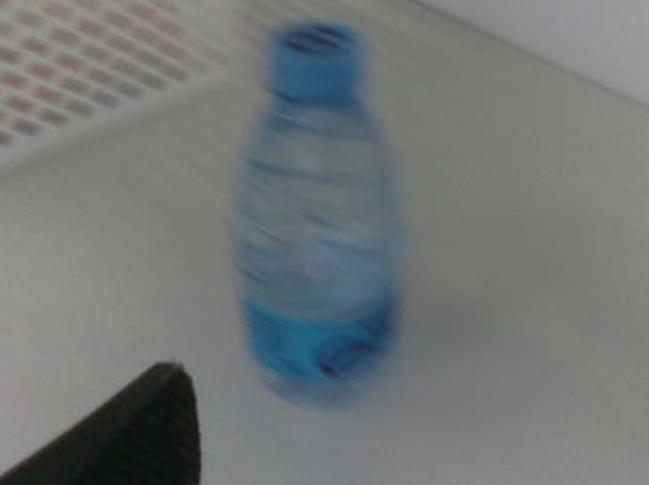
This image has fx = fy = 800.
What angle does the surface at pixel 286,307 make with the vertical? 8 deg
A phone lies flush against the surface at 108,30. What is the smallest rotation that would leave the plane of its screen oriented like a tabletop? 84 deg
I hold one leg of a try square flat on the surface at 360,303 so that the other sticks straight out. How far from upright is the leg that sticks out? 84 deg
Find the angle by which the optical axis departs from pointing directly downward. 46 deg
